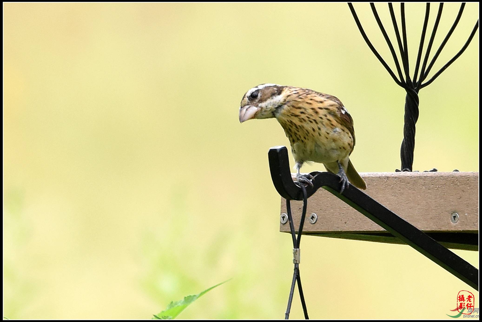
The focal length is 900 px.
Query: Find out if the spot at (348, 216) is farther than 700 millimeters from the camera
Result: Yes.
Query: Find the difference in distance from the camera, the spot at (332, 223) versus the curved black metal rod located at (370, 213).
Result: 225 millimeters.
Query: the depth at the bird located at (308, 127)?
Result: 1151 millimeters.
Query: Measure how far the bird located at (308, 127) and the curved black metal rod located at (370, 213) are from each other.
Result: 260 millimeters.
Query: How far off is the wooden plank located at (402, 201) from whoever took this picture?
Result: 1115 millimeters.
Query: Tell me how far into the scene the spot at (255, 101) sits, measured from the camera.
Result: 1074 millimeters.
